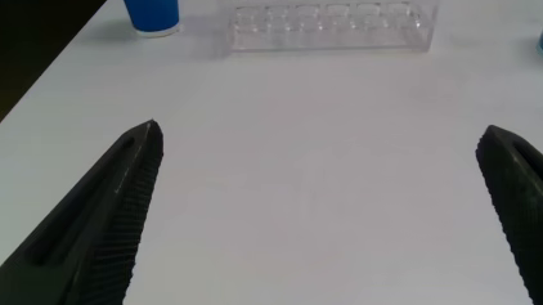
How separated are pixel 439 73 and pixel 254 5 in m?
0.210

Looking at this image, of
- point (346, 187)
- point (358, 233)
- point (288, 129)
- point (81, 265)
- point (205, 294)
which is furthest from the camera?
point (288, 129)

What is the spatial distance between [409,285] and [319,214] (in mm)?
76

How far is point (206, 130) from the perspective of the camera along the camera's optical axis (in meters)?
0.373

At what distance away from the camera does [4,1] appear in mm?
2769

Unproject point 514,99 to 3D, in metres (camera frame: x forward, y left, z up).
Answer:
(0.389, -0.231, 0.050)

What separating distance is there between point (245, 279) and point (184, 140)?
151mm

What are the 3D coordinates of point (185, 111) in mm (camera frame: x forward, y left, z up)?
(396, 80, 39)

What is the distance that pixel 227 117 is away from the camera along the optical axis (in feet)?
1.265

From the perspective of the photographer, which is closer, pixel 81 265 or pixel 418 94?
pixel 81 265

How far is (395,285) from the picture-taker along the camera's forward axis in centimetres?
24.6

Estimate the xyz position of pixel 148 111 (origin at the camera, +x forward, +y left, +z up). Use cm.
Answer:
(40.0, 11.7, 3.9)

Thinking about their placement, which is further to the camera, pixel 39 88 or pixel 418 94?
pixel 39 88

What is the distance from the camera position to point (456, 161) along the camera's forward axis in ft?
1.071

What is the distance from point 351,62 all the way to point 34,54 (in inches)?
87.33

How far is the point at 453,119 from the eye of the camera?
369 millimetres

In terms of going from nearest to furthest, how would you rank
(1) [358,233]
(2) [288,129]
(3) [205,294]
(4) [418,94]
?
(3) [205,294] → (1) [358,233] → (2) [288,129] → (4) [418,94]

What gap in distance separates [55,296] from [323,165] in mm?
273

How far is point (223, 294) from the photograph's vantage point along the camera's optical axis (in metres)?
0.248

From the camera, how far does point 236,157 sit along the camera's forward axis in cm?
34.2

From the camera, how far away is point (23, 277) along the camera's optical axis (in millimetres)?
72

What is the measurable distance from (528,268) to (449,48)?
434 millimetres

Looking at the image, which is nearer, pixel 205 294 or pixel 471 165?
pixel 205 294
